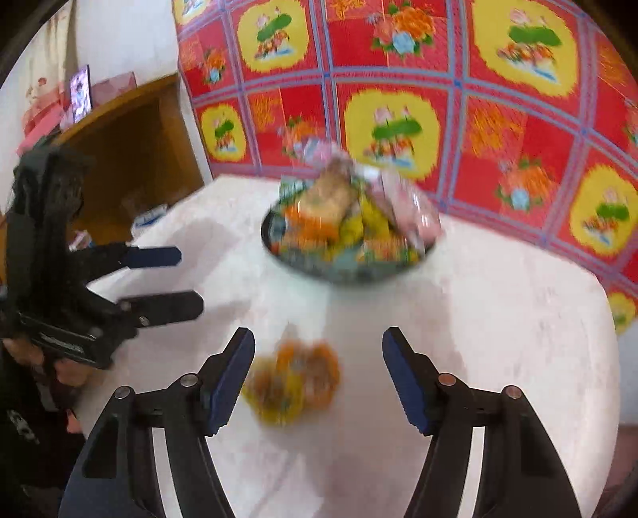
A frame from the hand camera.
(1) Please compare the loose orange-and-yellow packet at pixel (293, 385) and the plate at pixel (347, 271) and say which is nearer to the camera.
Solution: The loose orange-and-yellow packet.
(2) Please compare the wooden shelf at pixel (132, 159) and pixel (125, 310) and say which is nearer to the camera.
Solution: Pixel (125, 310).
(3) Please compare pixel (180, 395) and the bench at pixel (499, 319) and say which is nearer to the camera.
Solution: Pixel (180, 395).
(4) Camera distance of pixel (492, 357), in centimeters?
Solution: Its depth is about 13.6 centimeters.
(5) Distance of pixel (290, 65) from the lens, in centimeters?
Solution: It's about 22.6 centimeters away.
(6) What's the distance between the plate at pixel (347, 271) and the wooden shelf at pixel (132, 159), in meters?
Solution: 0.732 meters or so.
